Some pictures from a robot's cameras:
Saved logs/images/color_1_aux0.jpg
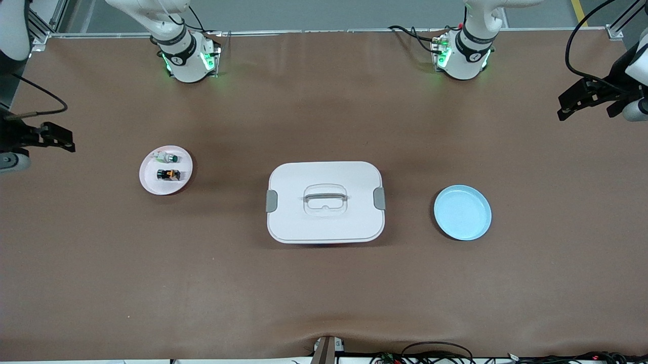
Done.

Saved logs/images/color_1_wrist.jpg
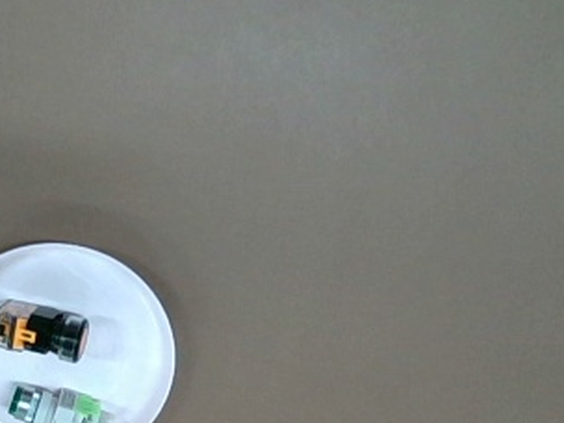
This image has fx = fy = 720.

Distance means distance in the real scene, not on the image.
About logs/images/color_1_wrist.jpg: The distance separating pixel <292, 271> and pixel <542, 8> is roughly 27 cm.
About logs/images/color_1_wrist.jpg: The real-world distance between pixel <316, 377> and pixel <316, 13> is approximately 28 cm.
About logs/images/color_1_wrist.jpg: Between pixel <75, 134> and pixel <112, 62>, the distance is 6 cm.
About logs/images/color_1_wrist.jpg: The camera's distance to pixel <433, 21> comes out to 56 cm.
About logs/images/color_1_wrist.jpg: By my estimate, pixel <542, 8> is 58 cm from the camera.
